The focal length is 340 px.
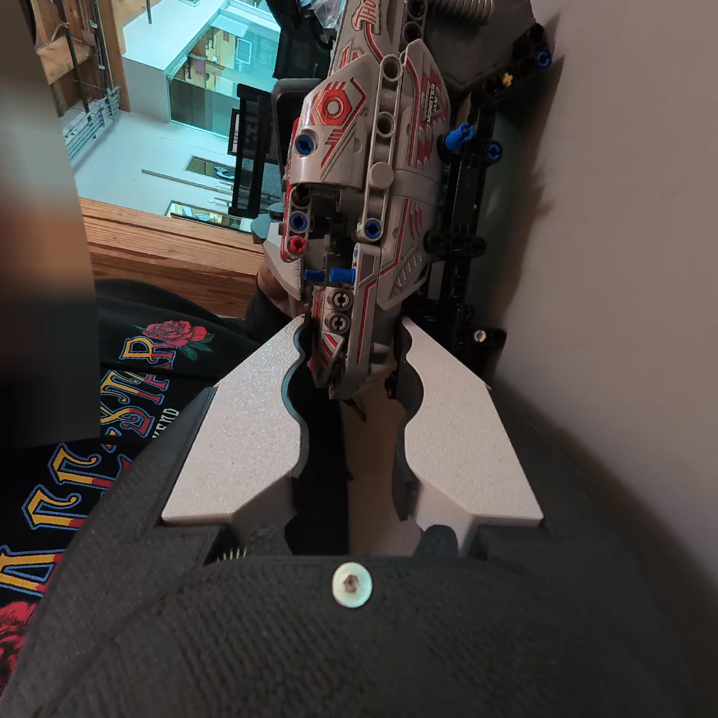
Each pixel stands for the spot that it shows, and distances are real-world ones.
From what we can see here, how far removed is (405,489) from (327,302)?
0.228 ft

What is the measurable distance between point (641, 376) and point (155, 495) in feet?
0.379

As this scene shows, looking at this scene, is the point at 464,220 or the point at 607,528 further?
the point at 464,220

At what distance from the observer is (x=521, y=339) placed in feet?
0.418

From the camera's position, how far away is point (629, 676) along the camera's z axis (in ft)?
0.144

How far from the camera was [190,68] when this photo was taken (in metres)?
4.495

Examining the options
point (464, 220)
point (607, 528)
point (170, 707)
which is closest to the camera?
point (170, 707)

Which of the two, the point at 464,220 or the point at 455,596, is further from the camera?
the point at 464,220

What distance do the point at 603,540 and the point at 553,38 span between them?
17.7cm

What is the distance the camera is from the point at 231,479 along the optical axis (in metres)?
0.069

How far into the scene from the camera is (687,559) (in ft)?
0.246

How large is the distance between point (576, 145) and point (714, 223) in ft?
0.188

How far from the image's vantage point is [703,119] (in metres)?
0.080

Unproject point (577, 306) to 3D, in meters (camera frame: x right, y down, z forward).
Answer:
(0.068, -0.017, 0.108)

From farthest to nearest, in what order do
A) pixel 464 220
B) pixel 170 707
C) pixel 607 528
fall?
pixel 464 220 > pixel 607 528 > pixel 170 707

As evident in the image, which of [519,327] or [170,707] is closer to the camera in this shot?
[170,707]

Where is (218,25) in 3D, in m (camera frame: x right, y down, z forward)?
(-1.983, -4.718, 4.605)

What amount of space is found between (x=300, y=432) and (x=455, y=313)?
0.081 meters

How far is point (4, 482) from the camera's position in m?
0.197

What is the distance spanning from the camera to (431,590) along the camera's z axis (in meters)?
0.050

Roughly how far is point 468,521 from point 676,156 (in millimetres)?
103

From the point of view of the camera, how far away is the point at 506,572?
53mm

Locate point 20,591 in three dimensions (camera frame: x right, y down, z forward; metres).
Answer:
(-0.173, 0.118, 0.174)
